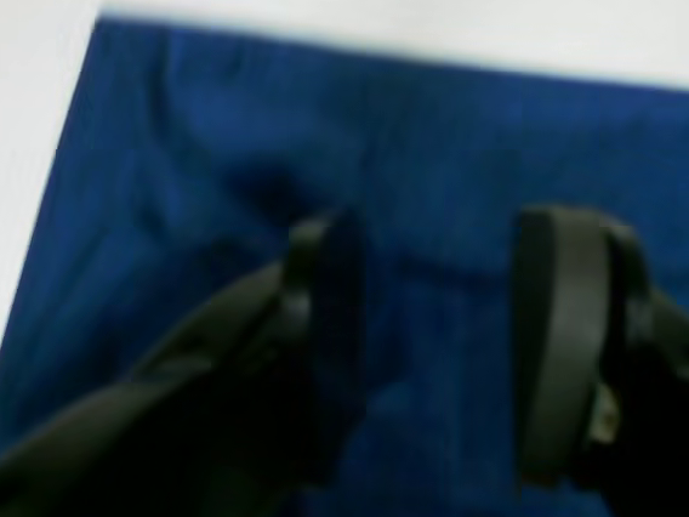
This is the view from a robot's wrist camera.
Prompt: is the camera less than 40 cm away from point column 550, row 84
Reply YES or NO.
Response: YES

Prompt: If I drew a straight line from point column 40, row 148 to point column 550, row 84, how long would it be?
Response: roughly 13.1 cm

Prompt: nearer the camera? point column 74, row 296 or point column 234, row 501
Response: point column 234, row 501

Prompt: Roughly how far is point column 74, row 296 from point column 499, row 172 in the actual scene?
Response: roughly 11.2 cm

